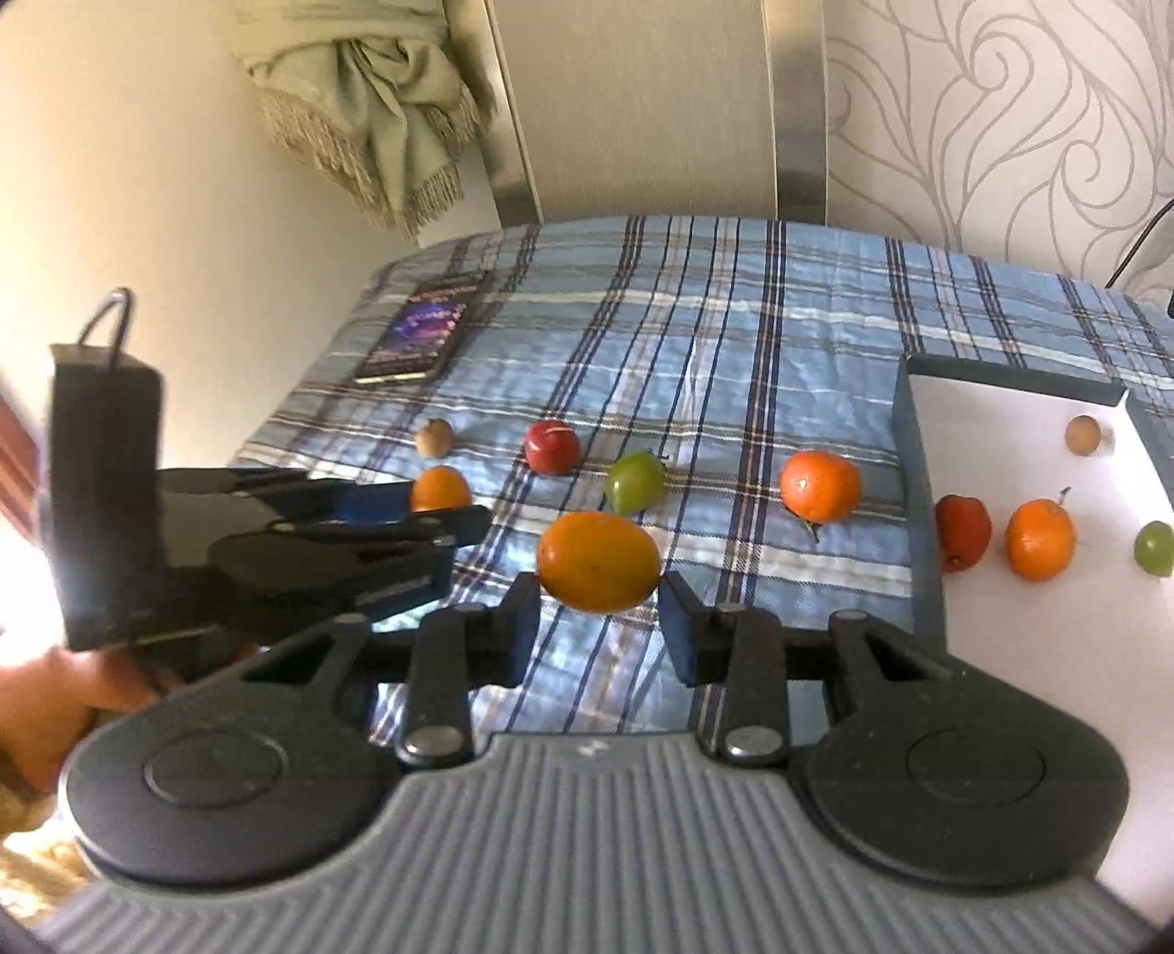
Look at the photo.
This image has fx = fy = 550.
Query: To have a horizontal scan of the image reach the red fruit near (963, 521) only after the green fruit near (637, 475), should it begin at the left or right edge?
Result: left
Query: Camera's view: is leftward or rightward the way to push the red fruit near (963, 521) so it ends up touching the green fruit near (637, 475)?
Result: leftward
